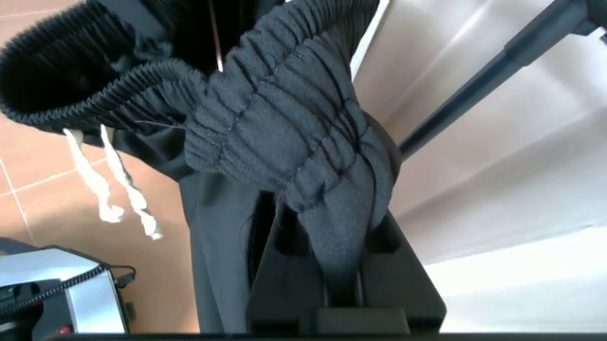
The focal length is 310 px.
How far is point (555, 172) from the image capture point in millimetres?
426

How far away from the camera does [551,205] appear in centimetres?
45.2

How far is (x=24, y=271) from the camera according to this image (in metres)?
0.79

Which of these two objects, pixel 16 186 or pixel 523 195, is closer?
pixel 523 195

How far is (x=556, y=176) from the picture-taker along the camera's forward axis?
1.401ft

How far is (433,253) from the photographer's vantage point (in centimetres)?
74.1

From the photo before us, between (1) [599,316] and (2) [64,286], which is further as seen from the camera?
(2) [64,286]

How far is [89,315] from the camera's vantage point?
79.1 centimetres

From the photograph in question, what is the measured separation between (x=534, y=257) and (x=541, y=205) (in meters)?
0.11

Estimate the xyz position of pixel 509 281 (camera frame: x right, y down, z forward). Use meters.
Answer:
(0.406, 0.217, 0.586)

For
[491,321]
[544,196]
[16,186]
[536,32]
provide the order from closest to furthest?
[536,32]
[544,196]
[491,321]
[16,186]

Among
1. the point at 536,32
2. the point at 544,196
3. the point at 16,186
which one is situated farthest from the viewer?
the point at 16,186

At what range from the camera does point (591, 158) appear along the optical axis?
38.2cm

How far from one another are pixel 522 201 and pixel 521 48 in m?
0.26

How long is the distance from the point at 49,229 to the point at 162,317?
20.63 inches

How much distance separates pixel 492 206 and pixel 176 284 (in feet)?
3.44

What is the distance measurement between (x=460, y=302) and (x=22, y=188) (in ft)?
4.92

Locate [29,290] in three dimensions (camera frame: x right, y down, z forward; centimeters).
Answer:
(-71.1, 31.5, 78.9)

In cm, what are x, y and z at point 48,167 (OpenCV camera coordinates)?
(-99.3, -1.3, 118.5)

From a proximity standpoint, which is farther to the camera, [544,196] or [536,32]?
[544,196]

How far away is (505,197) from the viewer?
1.676ft

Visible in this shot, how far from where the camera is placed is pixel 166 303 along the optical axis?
107.9cm

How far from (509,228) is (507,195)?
0.07 meters
